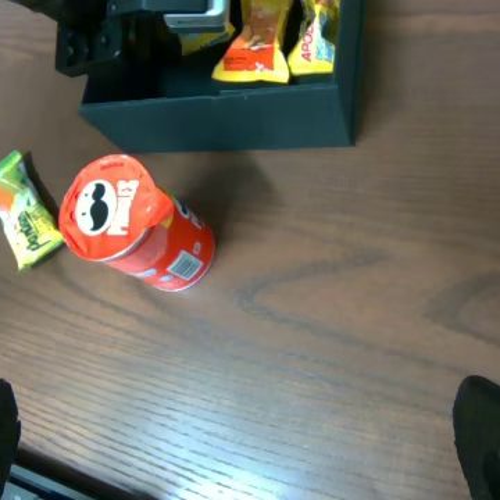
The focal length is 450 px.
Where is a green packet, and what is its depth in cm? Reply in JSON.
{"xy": [6, 188], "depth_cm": 43.1}
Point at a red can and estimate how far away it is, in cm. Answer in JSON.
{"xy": [129, 228], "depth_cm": 27.3}
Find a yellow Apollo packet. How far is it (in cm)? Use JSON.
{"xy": [253, 61], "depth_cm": 36.4}
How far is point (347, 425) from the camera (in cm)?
29.0
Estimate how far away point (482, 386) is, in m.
0.086
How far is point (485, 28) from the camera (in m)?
0.334
